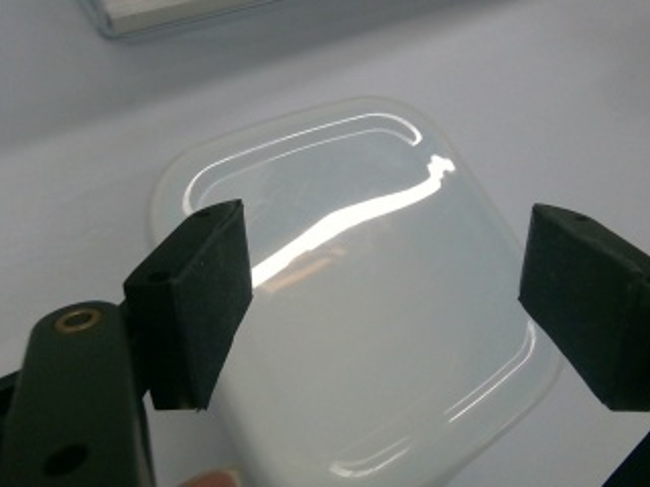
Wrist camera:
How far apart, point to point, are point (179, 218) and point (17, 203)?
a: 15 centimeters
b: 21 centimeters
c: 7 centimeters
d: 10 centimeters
d
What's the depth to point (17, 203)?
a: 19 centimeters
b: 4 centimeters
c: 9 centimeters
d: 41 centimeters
a
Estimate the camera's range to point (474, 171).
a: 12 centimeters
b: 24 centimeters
b
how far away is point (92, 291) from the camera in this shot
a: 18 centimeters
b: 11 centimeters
a
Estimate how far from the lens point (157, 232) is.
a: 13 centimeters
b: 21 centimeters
a
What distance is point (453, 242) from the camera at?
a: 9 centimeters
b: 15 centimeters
b
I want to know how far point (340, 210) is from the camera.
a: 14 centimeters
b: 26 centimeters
a
